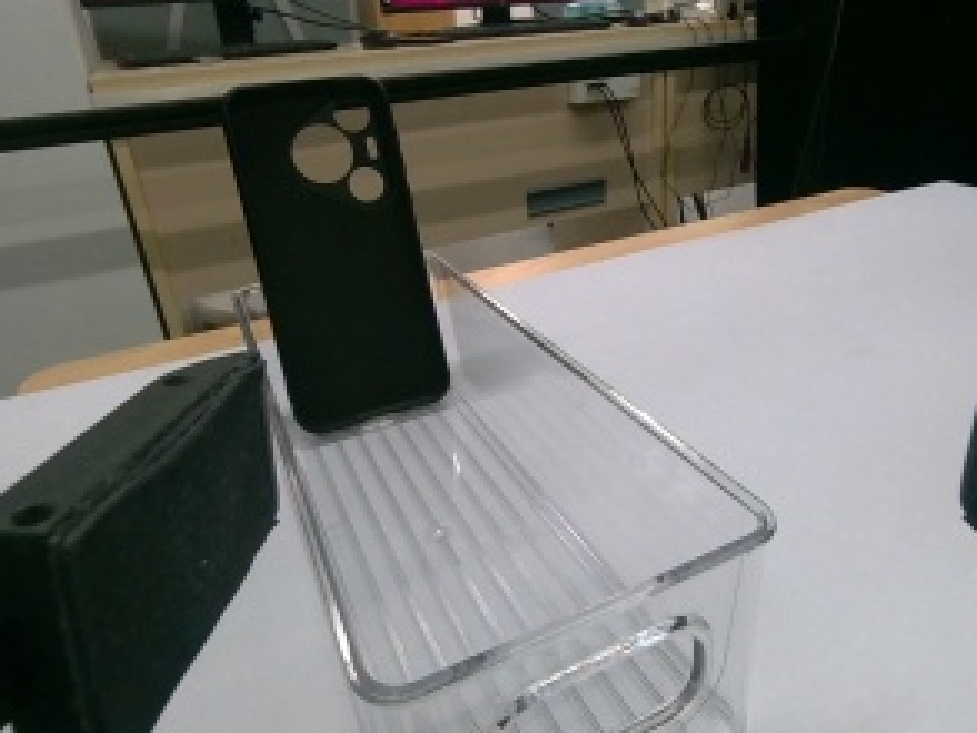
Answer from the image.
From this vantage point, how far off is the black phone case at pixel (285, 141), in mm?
Maybe 342mm.
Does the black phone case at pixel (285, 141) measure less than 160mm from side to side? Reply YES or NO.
YES
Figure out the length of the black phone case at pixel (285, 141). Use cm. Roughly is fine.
Maybe 16cm.
